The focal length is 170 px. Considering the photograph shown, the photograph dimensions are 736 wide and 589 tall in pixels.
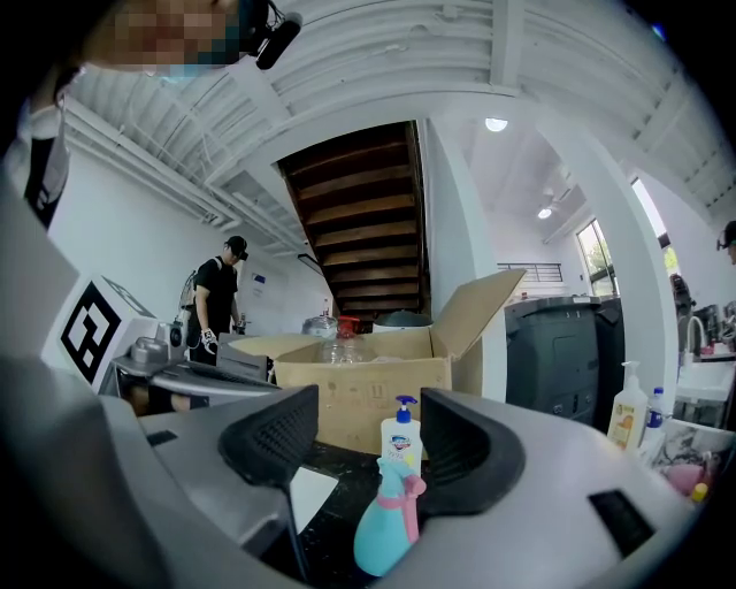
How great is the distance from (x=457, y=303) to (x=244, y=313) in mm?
2680

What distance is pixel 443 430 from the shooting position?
0.06 meters

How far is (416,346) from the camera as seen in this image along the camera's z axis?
2.836 ft

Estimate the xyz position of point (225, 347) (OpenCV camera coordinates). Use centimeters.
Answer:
(-87.1, 30.5, 85.6)

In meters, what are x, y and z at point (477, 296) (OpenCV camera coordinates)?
(0.320, -0.004, 0.466)

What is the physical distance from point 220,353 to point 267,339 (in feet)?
1.67

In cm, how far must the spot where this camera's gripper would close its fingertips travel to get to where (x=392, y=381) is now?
29.5

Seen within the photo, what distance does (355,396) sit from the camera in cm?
38.7

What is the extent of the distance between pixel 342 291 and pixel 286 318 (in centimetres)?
138.5

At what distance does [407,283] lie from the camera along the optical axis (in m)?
2.19

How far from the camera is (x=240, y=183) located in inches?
57.81

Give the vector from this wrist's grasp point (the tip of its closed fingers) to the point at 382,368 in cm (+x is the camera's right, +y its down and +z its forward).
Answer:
(3.6, 10.6, 26.5)

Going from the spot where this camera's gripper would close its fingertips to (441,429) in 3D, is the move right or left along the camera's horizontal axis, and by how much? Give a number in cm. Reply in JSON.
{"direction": "right", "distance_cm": 3.9}

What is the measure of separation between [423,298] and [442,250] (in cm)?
110.4

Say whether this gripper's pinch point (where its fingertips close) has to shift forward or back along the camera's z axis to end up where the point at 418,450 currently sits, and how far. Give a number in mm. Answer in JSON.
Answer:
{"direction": "forward", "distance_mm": 167}

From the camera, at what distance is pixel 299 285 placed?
123.86 inches

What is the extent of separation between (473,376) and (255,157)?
210.5cm

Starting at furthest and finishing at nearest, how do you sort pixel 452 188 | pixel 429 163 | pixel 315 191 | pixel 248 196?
1. pixel 248 196
2. pixel 315 191
3. pixel 429 163
4. pixel 452 188

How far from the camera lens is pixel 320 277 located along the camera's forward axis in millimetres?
3048

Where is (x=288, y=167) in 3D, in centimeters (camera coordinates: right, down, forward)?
(-78.0, -124.9, 134.4)

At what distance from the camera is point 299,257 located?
2801 mm

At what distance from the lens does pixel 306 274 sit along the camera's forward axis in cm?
314.6

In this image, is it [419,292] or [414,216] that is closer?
[414,216]

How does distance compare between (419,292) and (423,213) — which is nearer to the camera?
(423,213)

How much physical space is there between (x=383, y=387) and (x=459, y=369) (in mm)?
562

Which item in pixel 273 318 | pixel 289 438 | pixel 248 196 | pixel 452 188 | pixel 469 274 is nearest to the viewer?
pixel 289 438
